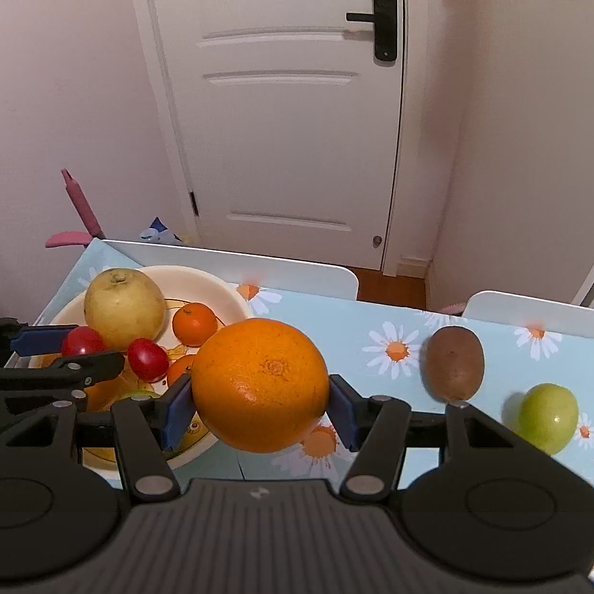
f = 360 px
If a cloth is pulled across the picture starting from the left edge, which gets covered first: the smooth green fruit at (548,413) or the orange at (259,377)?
the orange

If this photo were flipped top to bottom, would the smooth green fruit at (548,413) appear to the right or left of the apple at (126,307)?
right

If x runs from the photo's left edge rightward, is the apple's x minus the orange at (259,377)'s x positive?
no

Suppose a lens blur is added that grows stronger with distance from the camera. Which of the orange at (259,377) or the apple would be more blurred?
the apple

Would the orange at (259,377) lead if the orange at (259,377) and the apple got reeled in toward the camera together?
yes

